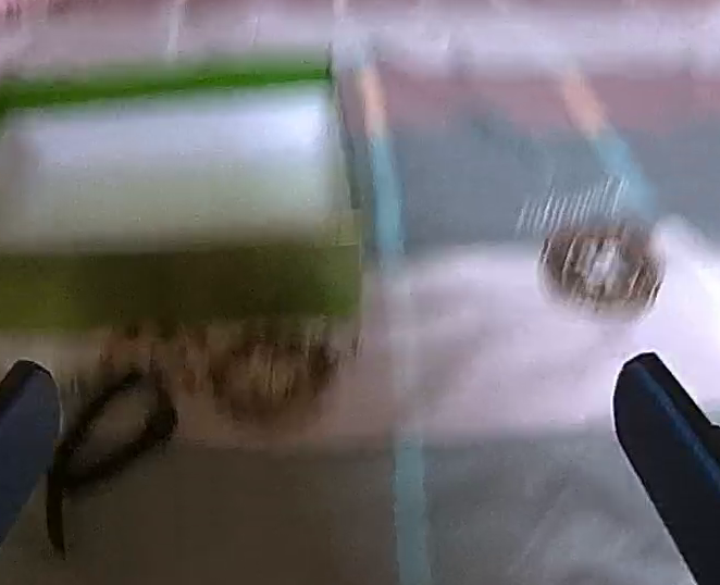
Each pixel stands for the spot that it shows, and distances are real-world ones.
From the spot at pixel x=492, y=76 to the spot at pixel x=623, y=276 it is 26.7 centimetres.
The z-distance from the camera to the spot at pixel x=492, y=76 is 58.3 centimetres.
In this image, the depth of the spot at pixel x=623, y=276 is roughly 39.8 centimetres.
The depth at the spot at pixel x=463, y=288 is 39.7 centimetres.
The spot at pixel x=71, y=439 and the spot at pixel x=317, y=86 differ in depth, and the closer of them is the spot at pixel x=71, y=439.
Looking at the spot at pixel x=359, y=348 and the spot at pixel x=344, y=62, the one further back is the spot at pixel x=344, y=62.
